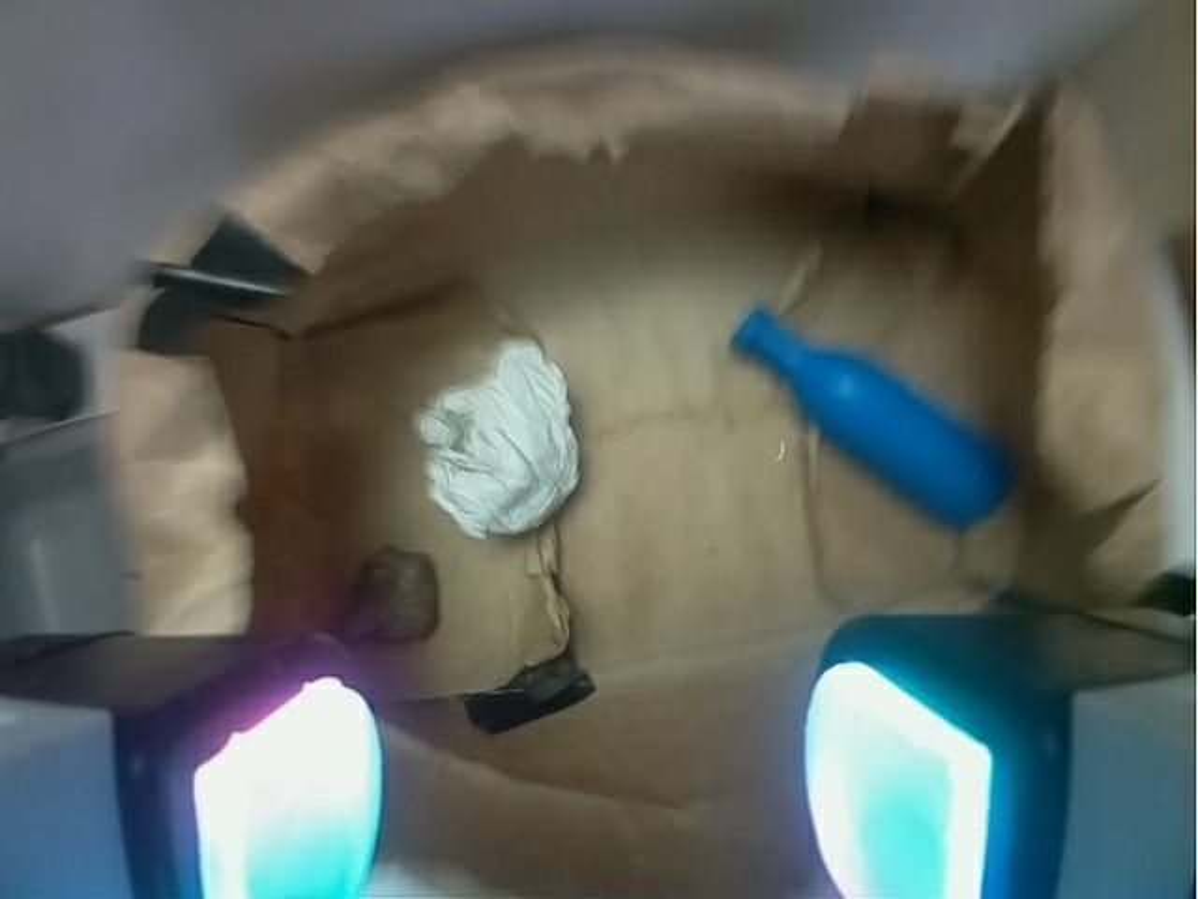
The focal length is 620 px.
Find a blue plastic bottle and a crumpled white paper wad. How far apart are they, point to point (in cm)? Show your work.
Blue plastic bottle: at (875, 418), depth ≈ 21.1 cm
Crumpled white paper wad: at (498, 442), depth ≈ 19.8 cm
Gap in the image plane ≈ 12.9 cm
Depth gap = 21.1 - 19.8 = 1.3 cm
Distance = sqrt(gap in the image plane^2 + depth gap^2) = sqrt(12.9^2 + 1.3^2) = 13.0 cm
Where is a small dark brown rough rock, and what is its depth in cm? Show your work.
Position in the image: (394, 592)
Edges: (389, 547), (389, 643)
Span in the image = 643 - 547 = 96 px
Real span ≈ 3.6 cm
Distance from the camera = focal length * real span / span in the image = 620 * 3.6 / 96 = 23.2 cm
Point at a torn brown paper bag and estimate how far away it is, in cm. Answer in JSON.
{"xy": [674, 544], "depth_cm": 23.9}
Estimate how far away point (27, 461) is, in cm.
27.1
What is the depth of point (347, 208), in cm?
14.1
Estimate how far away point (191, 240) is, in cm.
13.2
